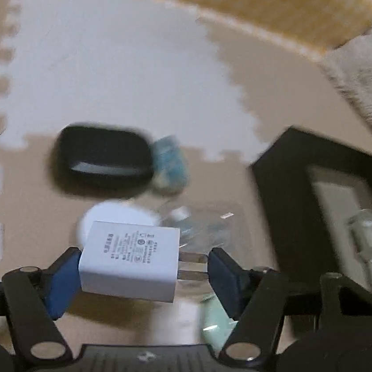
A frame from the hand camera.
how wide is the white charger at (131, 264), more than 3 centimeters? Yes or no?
yes
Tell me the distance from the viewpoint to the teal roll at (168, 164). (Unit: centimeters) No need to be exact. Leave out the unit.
24
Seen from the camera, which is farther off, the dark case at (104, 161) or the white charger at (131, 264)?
dark case
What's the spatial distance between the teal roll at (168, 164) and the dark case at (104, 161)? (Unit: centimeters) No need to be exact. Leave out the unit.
5
